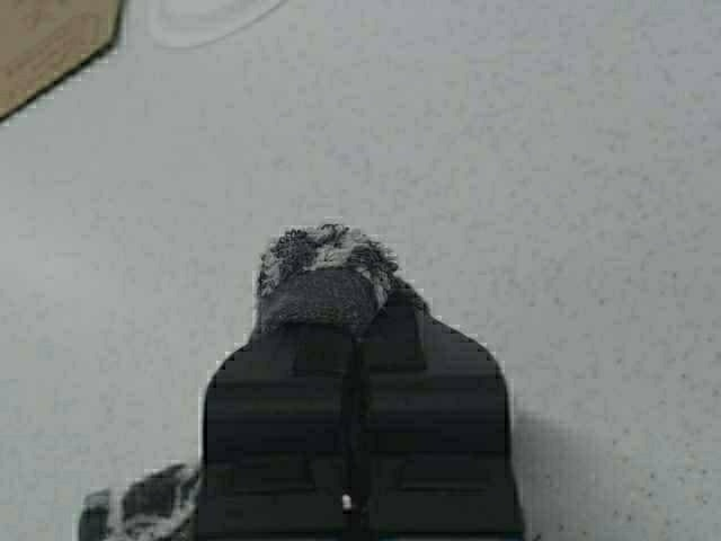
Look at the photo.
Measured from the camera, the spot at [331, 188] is 361 mm away.
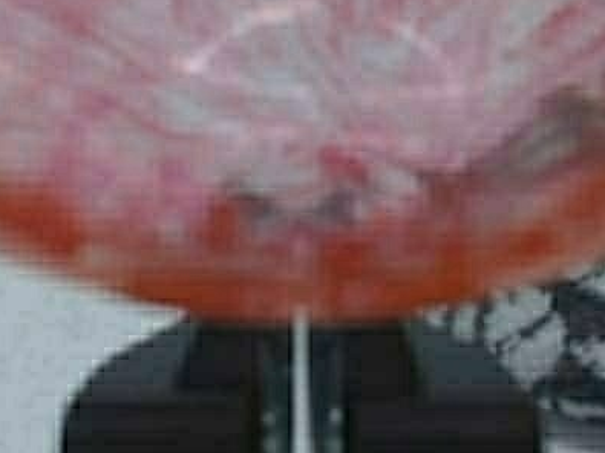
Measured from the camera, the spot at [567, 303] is 258 mm away.
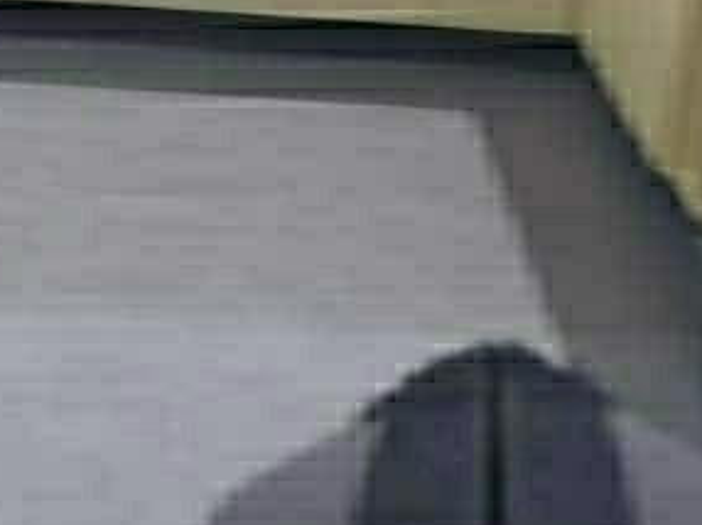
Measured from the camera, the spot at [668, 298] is 2849 mm away.
